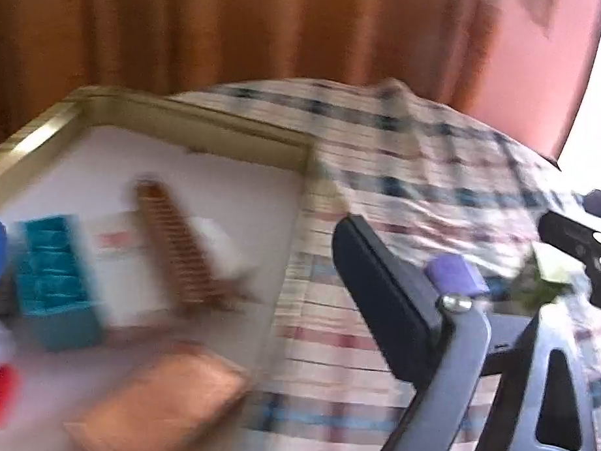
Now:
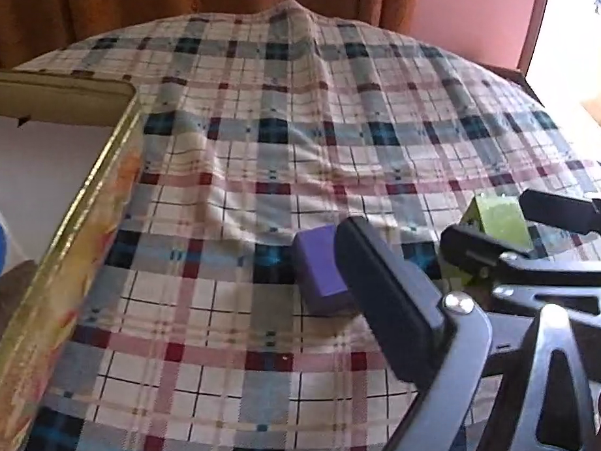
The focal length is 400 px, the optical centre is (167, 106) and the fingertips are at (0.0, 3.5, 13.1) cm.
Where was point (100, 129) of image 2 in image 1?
[278, 170]
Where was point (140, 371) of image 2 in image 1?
[324, 355]
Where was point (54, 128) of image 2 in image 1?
[232, 162]
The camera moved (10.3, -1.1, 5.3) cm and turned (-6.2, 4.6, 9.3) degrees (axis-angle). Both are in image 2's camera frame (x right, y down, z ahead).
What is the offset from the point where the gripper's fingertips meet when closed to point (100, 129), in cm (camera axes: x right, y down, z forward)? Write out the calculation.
Same point in image 1: (278, 170)
Lens distortion: small
With the camera's turn undone = (278, 170) rotated by (6.2, -4.6, -9.3) degrees = (248, 110)
Parallax in x = 248 − 100 = 148 px
Pixels from centre = 248 − 167 = 81 px
Depth = (focal length × move right − pixels from centre × move ahead) ÷ parallax = (400 × 10.3 − 81 × 5.3) ÷ 148 = (4120 − 429.3) ÷ 148 = 3690.7 ÷ 148 = 24.9 cm
Right of the camera = (x − centre x) × depth ÷ focal length = (100 − 167) × 24.9 ÷ 400 = -4.2 cm
Down from the camera = (y − centre y) × depth ÷ focal length = (129 − 106) × 24.9 ÷ 400 = 1.4 cm
Offset = (right, down, depth) − fingertips = (-4.2, 1.4, 24.9) − (0.0, 3.5, 13.1) = (-4.2, -2.1, 11.8) cm
Between the fingers? no
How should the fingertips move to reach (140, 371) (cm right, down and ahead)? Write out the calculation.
Same point in image 1: (324, 355)
Lens distortion: too large to triangulate
Depth ≈ 14.5 cm
Right of the camera ≈ -1.2 cm
Down from the camera ≈ 11.5 cm
Offset = (right, down, depth) − fingertips = (-1.2, 11.5, 14.5) − (0.0, 3.5, 13.1) = (-1.2, 8.0, 1.4) cm
Between the fingers? no
